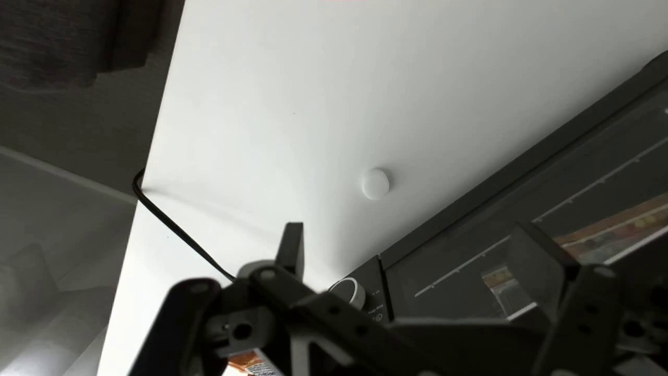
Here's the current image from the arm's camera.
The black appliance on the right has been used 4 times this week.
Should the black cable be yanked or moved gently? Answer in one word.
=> Gently
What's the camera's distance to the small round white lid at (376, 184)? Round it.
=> ~37 cm.
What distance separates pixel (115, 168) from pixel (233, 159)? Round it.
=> ~111 cm.
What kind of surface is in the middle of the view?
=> a plain white tabletop
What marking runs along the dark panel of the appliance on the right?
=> a thin, pale straight line
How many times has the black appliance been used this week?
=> The black appliance has been used 4 times this week.
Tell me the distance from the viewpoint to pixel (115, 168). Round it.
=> ~128 cm.
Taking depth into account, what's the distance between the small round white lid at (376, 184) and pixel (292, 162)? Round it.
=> ~8 cm.
